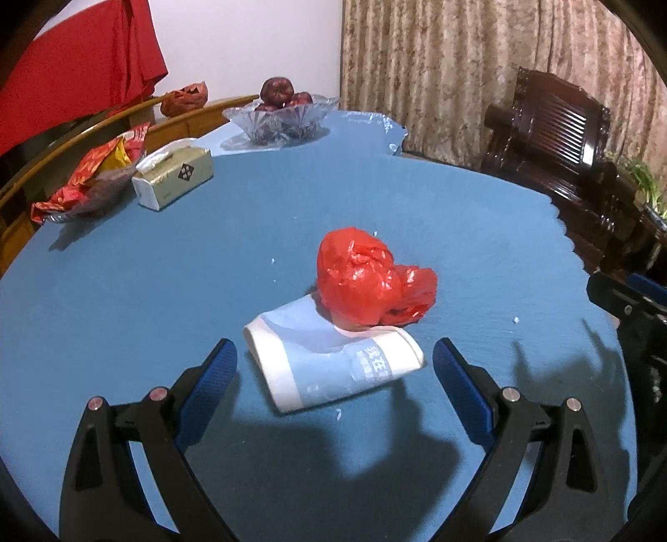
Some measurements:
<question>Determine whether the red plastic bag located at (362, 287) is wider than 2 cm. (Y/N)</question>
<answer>Y</answer>
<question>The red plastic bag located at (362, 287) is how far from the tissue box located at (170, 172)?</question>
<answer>about 33.4 cm</answer>
